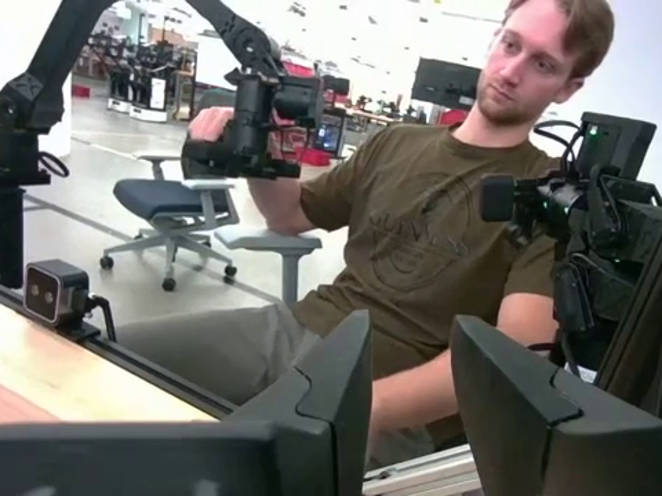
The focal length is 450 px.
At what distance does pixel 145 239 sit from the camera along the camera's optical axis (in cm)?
260.6

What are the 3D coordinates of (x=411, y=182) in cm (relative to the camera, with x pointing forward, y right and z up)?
(65.0, 12.0, 9.6)

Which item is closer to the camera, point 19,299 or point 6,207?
point 19,299

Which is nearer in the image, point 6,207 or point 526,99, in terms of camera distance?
point 526,99

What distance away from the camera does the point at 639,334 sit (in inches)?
7.18

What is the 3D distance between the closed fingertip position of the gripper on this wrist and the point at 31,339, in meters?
0.41

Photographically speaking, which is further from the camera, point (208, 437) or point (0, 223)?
point (0, 223)

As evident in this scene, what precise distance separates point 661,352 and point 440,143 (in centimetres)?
53.4

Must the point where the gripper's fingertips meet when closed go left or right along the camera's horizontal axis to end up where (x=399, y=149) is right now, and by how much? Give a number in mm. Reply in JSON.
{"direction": "right", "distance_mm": 88}

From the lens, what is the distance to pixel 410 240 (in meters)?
0.64

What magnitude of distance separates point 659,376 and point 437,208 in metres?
0.48

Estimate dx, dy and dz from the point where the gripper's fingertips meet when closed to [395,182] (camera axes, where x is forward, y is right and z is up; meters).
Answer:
(0.556, 0.077, 0.118)

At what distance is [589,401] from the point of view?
61 mm

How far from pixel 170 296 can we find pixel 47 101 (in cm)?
157.6

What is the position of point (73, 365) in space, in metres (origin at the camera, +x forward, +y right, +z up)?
(0.382, -0.209, -0.097)

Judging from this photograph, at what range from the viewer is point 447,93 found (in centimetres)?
316.7

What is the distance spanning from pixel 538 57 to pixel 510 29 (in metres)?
0.05

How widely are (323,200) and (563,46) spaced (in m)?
0.41

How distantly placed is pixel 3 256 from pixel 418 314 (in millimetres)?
687

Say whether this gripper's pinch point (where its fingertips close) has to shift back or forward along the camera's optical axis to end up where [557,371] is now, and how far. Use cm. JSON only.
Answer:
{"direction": "back", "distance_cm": 3.7}

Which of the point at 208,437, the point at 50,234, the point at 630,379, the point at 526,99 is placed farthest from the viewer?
the point at 50,234

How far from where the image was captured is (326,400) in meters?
0.07

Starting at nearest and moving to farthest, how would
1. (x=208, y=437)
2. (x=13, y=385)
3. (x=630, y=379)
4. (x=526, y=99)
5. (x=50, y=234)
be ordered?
(x=208, y=437), (x=630, y=379), (x=13, y=385), (x=526, y=99), (x=50, y=234)

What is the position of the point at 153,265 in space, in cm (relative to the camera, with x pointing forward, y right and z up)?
(253.2, -95.9, -9.5)

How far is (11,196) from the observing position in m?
0.78

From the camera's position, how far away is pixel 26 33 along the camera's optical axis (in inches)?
134.85

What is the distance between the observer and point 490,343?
8.3 cm
